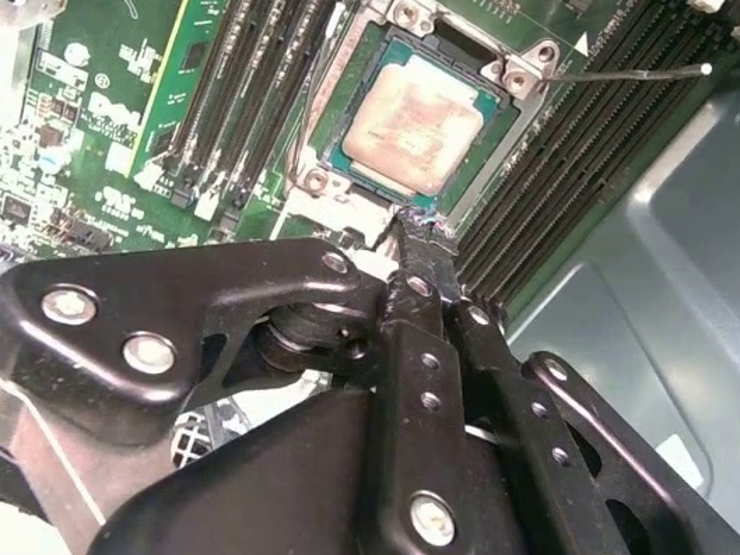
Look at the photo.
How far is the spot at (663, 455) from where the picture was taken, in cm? 16.1cm.
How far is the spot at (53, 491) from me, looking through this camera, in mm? 63mm.
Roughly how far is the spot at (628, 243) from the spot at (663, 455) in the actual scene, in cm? 8.6cm.
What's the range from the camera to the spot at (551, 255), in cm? 24.1cm.
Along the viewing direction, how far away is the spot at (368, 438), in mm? 76mm.
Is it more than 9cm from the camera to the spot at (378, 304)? Yes.
